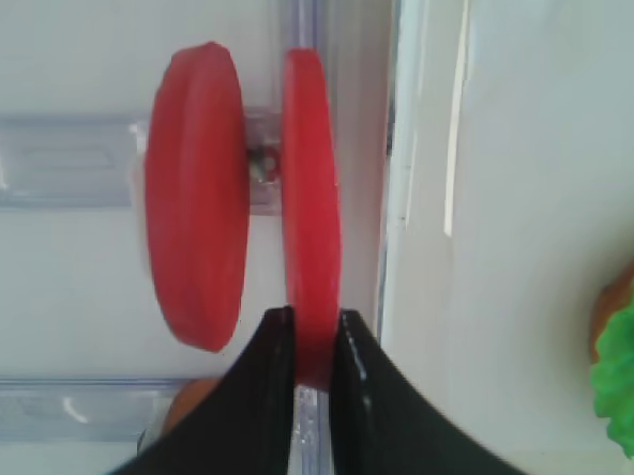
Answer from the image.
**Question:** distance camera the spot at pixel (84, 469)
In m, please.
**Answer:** 0.254 m

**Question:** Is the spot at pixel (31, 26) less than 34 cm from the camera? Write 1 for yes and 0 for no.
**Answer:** 1

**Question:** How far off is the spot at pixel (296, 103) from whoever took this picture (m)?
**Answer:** 0.100 m

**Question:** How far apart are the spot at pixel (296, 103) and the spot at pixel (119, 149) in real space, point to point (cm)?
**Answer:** 10.7 cm

